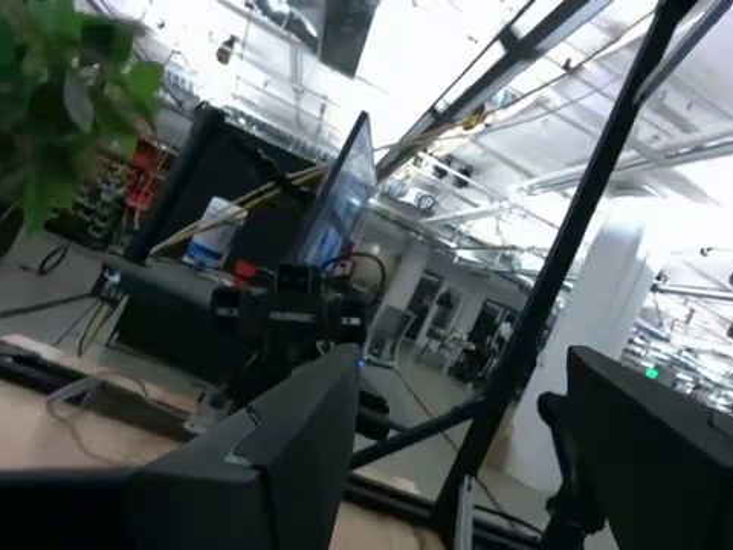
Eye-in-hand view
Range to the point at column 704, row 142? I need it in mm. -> 1454 millimeters
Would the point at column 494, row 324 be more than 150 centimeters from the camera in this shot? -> yes
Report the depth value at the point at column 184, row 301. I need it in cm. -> 72 centimeters
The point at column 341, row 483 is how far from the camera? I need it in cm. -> 9 centimeters
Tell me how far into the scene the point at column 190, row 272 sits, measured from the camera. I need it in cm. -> 84 centimeters
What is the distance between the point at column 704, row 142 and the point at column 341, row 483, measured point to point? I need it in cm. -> 179 centimeters
